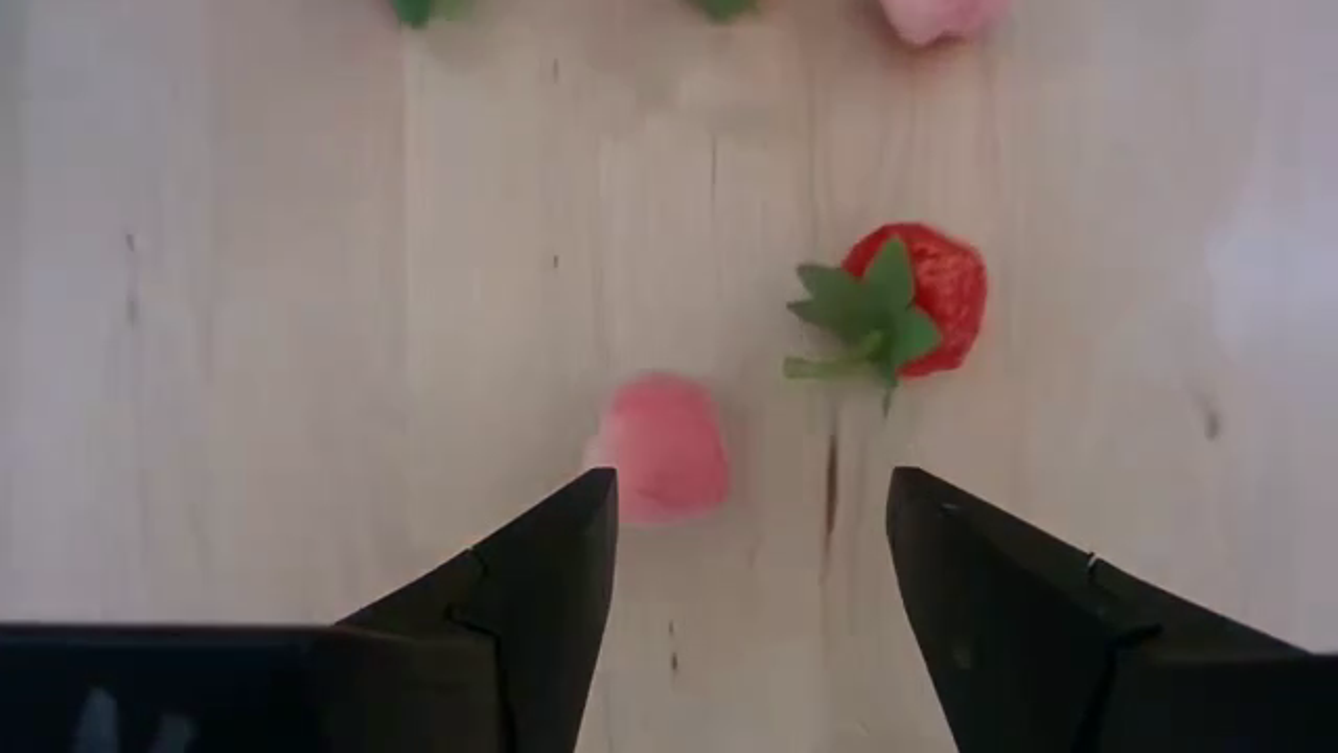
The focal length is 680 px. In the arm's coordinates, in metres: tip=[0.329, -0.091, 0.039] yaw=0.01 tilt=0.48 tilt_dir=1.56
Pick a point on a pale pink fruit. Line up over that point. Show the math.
Pale pink fruit: at (657, 440)
Where the gripper would land: (727, 497)
Gap right in the image ≈ -0.013 m
Gap up in the image ≈ 0.010 m
Image right, in the arm's axes = (cos(yaw), sin(yaw)) = (cos(0.01), sin(0.01)) = (1.000, 0.010)
Image up, in the arm's axes = (-sin(yaw), cos(yaw)) = (-0.010, 1.000)
Move = gap right × image right + gap up × image up = -0.013 × (1.000, 0.010) + 0.010 × (-0.010, 1.000) = (-0.013, 0.010) m
New position = tip + move = (0.329, -0.091) + (-0.013, 0.010) = (0.316, -0.081) m
Distance to move = √((-0.013)² + 0.010²) = 0.016 m
Lined up already (within 0.02 m)? 0.016 < 0.02, so yes
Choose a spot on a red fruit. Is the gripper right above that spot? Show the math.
Red fruit: at (946, 260)
Where the gripper would land: (727, 497)
Gap right in the image ≈ 0.041 m
Gap up in the image ≈ 0.045 m
Image right, in the arm's axes = (cos(yaw), sin(yaw)) = (cos(0.01), sin(0.01)) = (1.000, 0.010)
Image up, in the arm's axes = (-sin(yaw), cos(yaw)) = (-0.010, 1.000)
Move = gap right × image right + gap up × image up = 0.041 × (1.000, 0.010) + 0.045 × (-0.010, 1.000) = (0.041, 0.045) m
New position = tip + move = (0.329, -0.091) + (0.041, 0.045) = (0.370, -0.046) m
Distance to move = √(0.041² + 0.045²) = 0.061 m
Lined up (within 0.02 m)? 0.061 ≥ 0.02, so no
